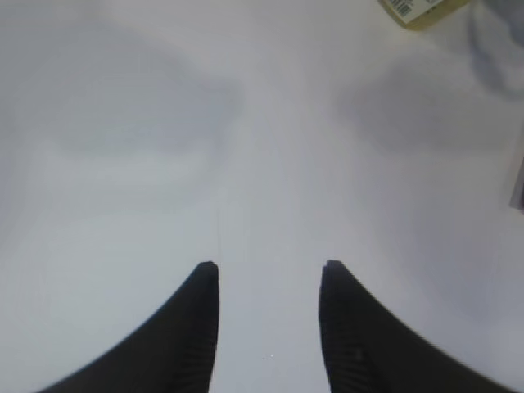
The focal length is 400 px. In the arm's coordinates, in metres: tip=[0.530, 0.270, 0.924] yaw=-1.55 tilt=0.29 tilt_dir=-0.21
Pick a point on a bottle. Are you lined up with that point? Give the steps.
Bottle: pixel (413, 14)
Going straight down, the gripper lands at: (251, 213)
Offset right in the picture ≈ 0.094 m
Offset up in the picture ≈ 0.120 m
Picture right, in the arm's axes = (cos(yaw), sin(yaw)) = (cos(-1.55), sin(-1.55)) = (0.021, -1.000)
Picture up, in the arm's axes = (-sin(yaw), cos(yaw)) = (1.000, 0.021)
Move = offset right × picture right + offset up × picture up = 0.094 × (0.021, -1.000) + 0.120 × (1.000, 0.021) = (0.122, -0.091) m
Goal = tip + move = (0.530, 0.270) + (0.122, -0.091) = (0.652, 0.179) m
Length of the move = √(0.122² + (-0.091)²) = 0.152 m
Lined up (within 0.02 m)? 0.152 ≥ 0.02, so no
